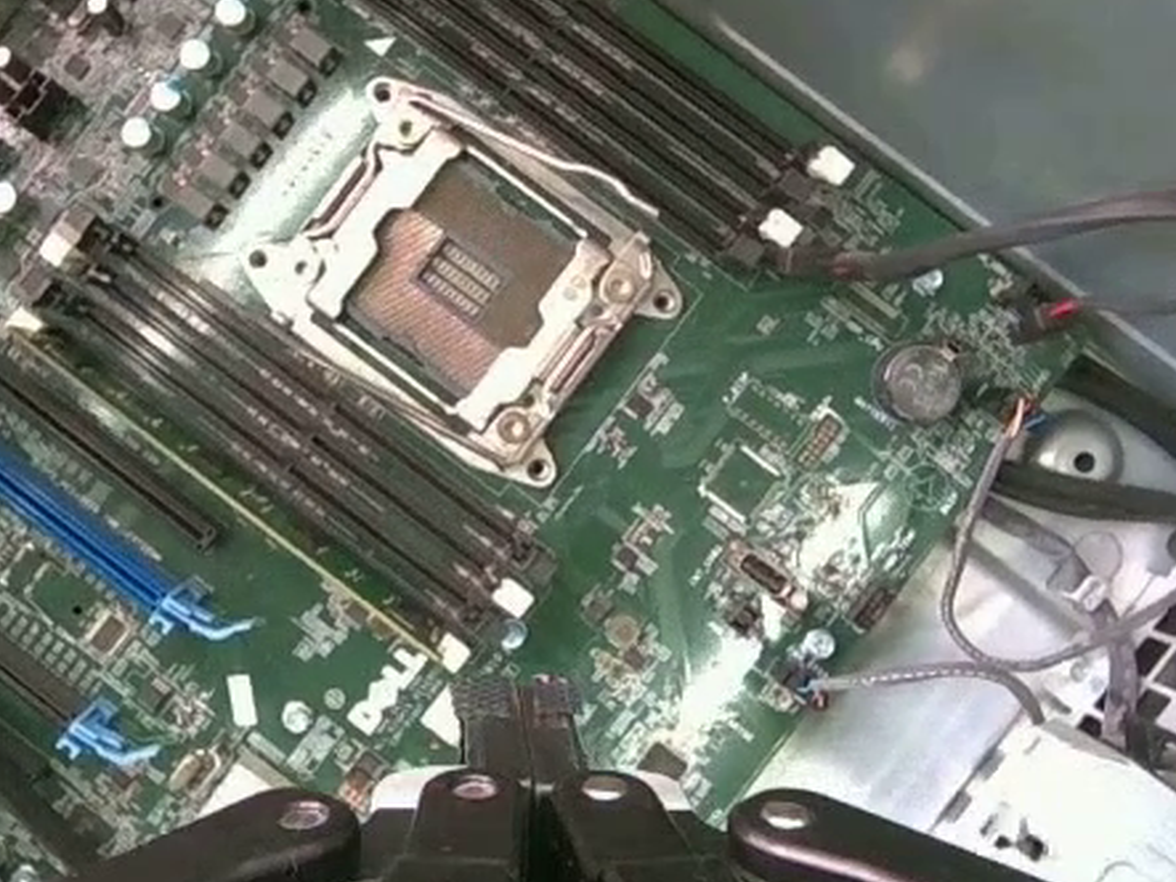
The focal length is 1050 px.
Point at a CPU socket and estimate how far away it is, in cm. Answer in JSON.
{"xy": [457, 274], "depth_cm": 28.1}
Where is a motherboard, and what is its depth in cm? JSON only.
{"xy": [317, 346], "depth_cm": 28.3}
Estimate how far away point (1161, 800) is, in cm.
19.7
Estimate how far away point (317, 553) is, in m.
0.278
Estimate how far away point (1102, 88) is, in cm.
19.5
